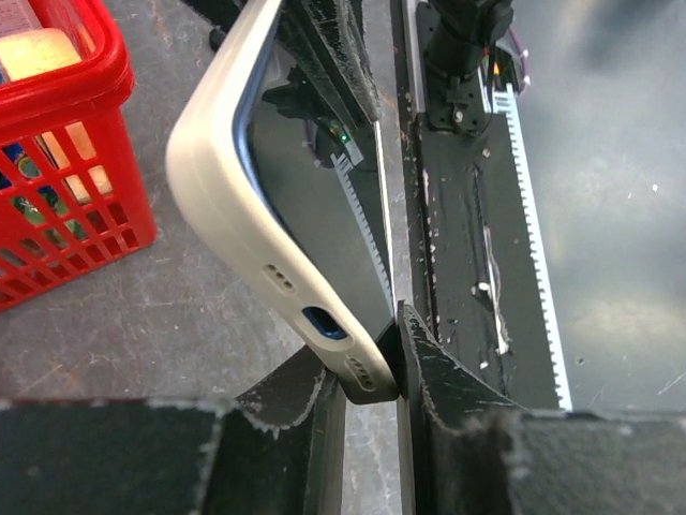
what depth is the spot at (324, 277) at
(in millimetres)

87mm from the camera.

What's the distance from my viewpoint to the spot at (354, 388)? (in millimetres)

I'd say 84mm.

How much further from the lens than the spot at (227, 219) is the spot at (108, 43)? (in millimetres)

About 159mm.

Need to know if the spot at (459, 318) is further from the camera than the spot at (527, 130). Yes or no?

No.

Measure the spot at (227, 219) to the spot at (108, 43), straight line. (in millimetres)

Approximately 209mm.

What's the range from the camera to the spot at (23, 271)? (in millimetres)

361mm, roughly.

